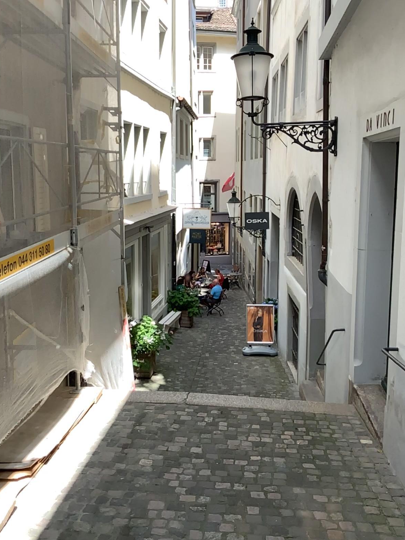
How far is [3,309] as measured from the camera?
355 centimetres

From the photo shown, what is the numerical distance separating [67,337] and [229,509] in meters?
2.27

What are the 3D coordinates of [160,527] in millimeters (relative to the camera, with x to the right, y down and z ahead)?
(-232, 1410, 3043)

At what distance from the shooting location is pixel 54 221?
4.70m

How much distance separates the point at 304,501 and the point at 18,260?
2.50 metres

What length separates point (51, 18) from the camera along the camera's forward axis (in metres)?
4.48

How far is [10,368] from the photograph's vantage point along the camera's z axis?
3627mm

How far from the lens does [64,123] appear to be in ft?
15.8

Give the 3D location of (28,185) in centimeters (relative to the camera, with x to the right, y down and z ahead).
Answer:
(-128, -62, 402)

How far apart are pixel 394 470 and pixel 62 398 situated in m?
2.68

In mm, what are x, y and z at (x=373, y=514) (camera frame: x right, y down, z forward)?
(993, 1420, 3232)

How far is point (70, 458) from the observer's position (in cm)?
397

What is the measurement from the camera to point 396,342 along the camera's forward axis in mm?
3710

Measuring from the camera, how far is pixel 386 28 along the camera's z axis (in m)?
3.78

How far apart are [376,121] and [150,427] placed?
3.13 m

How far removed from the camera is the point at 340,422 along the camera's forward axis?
4852 millimetres

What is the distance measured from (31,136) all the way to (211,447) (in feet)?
8.90
